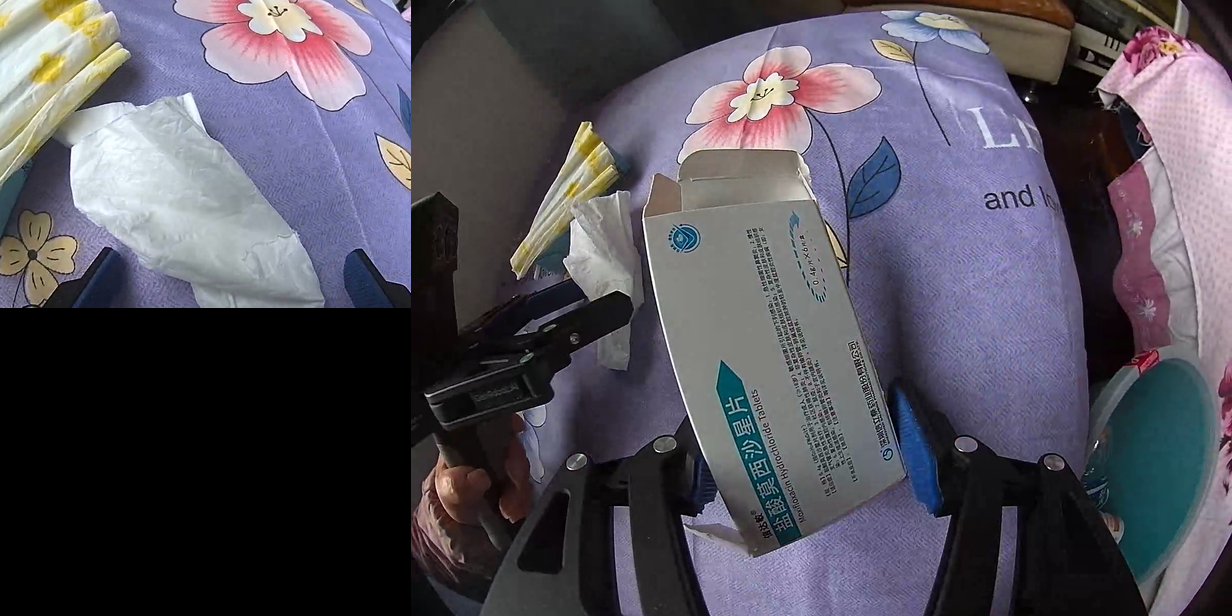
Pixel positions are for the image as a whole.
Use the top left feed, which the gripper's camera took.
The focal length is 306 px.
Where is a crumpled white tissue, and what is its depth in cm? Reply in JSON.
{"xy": [190, 207], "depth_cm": 10.4}
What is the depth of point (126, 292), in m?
0.112
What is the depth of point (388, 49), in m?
0.241
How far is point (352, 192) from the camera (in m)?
0.160
